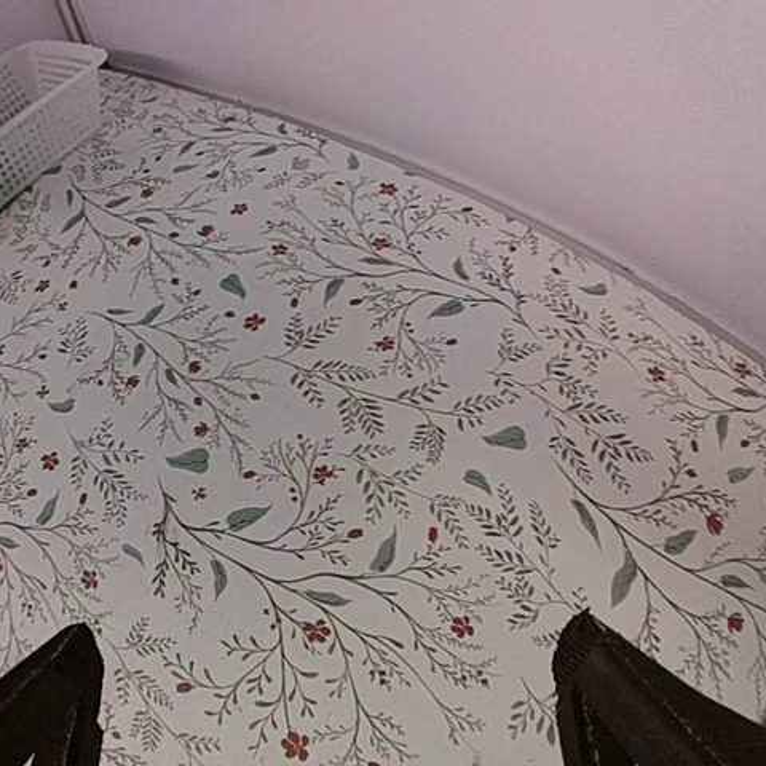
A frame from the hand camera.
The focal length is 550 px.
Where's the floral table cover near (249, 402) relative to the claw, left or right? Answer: Left, as far as I can tell.
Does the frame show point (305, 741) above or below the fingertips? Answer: Point (305, 741) appears below the fingertips in the frame.
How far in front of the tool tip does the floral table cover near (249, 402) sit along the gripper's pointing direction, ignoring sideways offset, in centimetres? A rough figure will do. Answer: Around 29 cm to go.
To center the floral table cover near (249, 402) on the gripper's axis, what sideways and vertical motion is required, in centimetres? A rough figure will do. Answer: The gripper should go 5 cm left and 10 cm down.
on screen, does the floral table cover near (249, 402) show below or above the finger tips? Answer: The floral table cover near (249, 402) appears above the finger tips in the image.
